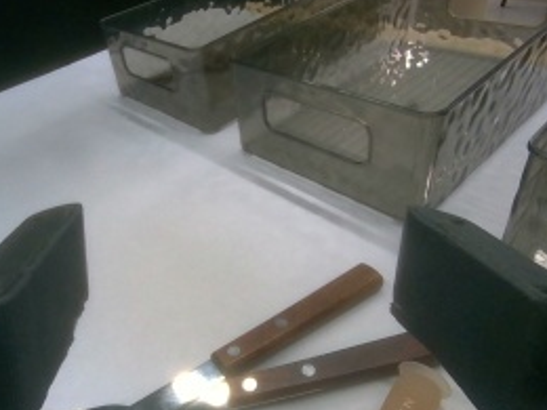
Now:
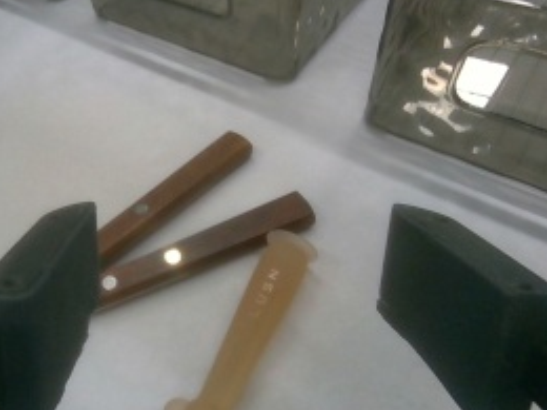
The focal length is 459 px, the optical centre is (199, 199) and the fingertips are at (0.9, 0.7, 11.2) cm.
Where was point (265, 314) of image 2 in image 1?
out of view
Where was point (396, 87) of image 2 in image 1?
[528, 241]
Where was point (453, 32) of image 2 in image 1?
out of view
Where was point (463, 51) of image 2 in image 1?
out of view
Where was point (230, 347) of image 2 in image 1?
out of view
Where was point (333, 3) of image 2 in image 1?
[463, 159]
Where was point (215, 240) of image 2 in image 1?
[349, 361]
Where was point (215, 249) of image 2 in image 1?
[348, 370]
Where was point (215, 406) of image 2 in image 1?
out of view
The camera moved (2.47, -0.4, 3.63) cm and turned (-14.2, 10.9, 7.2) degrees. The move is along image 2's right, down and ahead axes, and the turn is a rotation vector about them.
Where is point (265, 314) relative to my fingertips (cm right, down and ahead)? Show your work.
Same point in image 1: out of view, so can't triangulate
Depth by eye ≈ 15.9 cm
Right of the camera = (x - centre x) * depth / focal length = (265 - 199) * 15.9 / 459 = 2.3 cm
Down from the camera = (y - centre y) * depth / focal length = (314 - 199) * 15.9 / 459 = 4.0 cm
From the fingertips = (right, down, depth) - fingertips = (2.3, 4.0, 15.9) - (0.9, 0.7, 11.2) = (1.4, 3.3, 4.7) cm
If I closed now, would that point be between the fingertips? no
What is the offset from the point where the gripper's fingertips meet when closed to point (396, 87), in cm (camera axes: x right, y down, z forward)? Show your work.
Same point in image 1: (528, 241)
Lens distortion: small, but there's too little parallax to triangulate reliably
Depth by eye ≈ 19.9 cm
Right of the camera = (x - centre x) * depth / focal length = (396 - 199) * 19.9 / 459 = 8.5 cm
Down from the camera = (y - centre y) * depth / focal length = (87 - 199) * 19.9 / 459 = -4.9 cm
From the fingertips = (right, down, depth) - fingertips = (8.5, -4.9, 19.9) - (0.9, 0.7, 11.2) = (7.6, -5.6, 8.7) cm
If I closed now, would that point be between the fingertips? no
